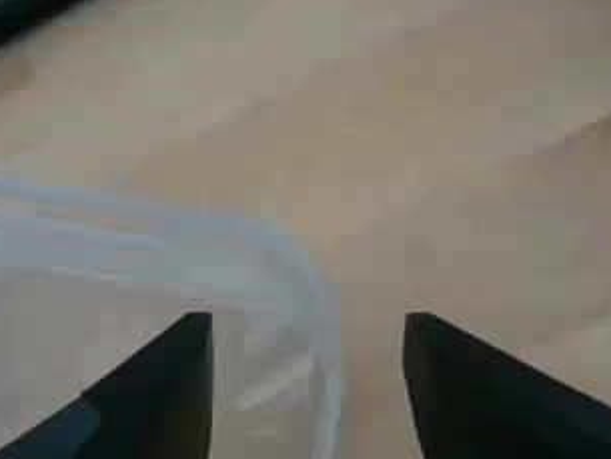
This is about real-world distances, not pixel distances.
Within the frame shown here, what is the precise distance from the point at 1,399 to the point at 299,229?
0.105 m

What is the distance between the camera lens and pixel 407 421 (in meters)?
0.173

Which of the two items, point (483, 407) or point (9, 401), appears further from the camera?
point (9, 401)

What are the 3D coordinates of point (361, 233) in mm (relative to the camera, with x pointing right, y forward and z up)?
(15, 186, -1)

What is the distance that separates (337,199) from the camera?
7.43 inches

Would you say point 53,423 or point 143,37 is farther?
point 143,37

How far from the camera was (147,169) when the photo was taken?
0.655 feet

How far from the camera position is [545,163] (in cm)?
18.2

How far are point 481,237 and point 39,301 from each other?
13.3cm

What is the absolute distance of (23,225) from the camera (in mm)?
202

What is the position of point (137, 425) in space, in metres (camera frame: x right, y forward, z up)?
(-0.017, 0.065, -0.020)

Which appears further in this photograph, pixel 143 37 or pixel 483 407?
pixel 143 37

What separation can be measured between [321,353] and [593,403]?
11.0cm

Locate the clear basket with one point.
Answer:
(5, 337)

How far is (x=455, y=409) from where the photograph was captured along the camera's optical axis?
8.5cm

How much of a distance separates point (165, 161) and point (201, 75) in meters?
0.030

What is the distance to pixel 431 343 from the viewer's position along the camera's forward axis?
0.092 metres

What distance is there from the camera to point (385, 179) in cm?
18.8
